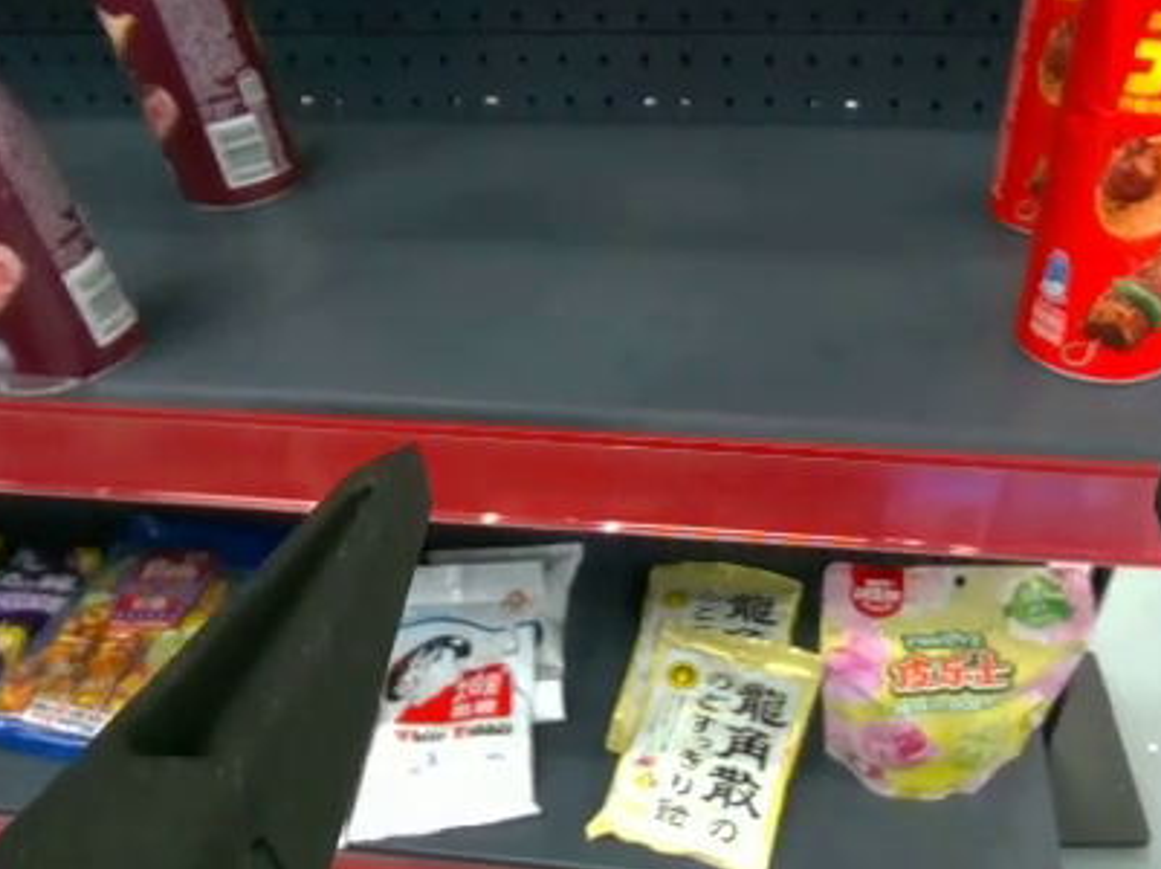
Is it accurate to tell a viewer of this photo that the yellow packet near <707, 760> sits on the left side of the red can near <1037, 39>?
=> Yes
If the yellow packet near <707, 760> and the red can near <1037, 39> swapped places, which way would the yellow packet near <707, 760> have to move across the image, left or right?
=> Right
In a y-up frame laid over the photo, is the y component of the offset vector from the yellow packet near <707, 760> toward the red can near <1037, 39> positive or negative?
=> Positive
